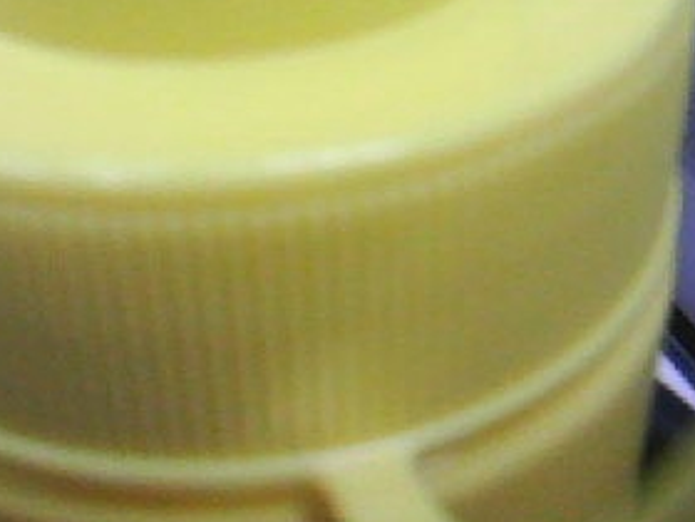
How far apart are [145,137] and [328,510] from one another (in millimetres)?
24

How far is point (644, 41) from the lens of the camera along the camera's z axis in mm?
68

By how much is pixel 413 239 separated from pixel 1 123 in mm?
22

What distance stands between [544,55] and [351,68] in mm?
10

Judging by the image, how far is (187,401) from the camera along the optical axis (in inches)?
2.60

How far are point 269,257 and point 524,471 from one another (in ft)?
0.08

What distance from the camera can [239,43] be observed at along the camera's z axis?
0.07m

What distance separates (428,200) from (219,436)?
0.02m

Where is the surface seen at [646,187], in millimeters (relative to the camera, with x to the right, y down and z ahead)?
(17, -4, 73)

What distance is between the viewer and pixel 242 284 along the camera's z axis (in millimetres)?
62

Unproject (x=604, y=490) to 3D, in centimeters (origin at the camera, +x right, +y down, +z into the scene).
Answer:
(1.7, 1.5, 8.4)

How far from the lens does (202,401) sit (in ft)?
0.22

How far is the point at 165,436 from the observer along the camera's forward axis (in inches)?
2.65

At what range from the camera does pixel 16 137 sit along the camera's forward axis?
0.06 metres

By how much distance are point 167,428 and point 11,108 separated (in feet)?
0.06

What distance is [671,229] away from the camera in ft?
0.27

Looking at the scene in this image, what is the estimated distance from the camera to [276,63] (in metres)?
0.07

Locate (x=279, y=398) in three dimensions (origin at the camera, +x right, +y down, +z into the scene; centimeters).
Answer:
(-0.4, 0.7, 6.6)
